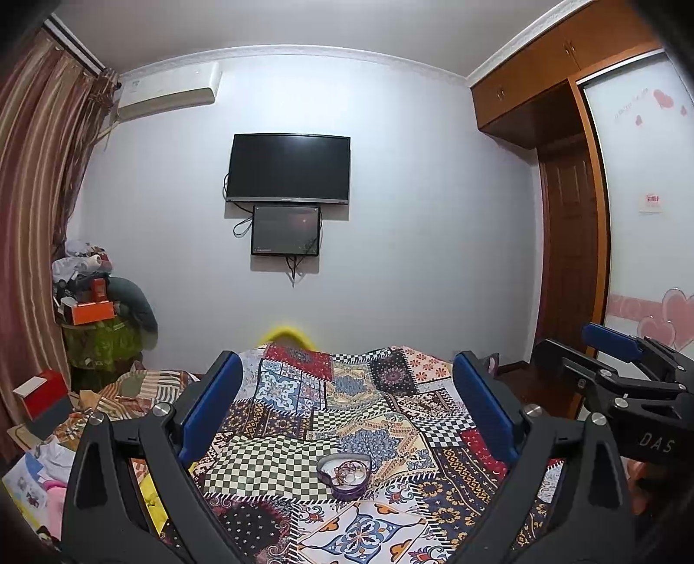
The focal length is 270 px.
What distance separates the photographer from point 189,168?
1.37 meters

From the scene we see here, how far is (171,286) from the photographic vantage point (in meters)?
1.42

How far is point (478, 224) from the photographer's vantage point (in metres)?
1.76

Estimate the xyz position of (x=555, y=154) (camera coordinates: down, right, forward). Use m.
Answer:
(-1.049, 1.745, 1.532)

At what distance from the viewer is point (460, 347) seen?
72.15 inches

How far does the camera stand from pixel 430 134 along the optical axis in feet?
5.36

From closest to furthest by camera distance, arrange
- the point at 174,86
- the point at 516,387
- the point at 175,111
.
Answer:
the point at 174,86 → the point at 175,111 → the point at 516,387

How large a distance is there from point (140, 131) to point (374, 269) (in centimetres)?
196.8

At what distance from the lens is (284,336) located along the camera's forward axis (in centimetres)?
155.4

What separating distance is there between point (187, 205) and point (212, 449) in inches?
56.65

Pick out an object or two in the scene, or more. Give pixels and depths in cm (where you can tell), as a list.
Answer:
- patchwork bedspread (360, 391): 81.5 cm
- wardrobe (577, 243)
- TV (289, 169): 142.9 cm
- orange box (91, 310)
- purple heart-shaped box (345, 473): 37.3 cm

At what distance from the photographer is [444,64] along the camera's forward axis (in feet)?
4.93

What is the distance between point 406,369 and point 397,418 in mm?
377

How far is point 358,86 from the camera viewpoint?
4.950 ft

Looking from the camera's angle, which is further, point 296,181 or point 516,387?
point 516,387

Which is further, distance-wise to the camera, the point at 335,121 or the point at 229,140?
the point at 335,121

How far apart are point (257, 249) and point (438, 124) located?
154.0 cm

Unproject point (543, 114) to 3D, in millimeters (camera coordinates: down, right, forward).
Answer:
(-1134, 1345, 1186)
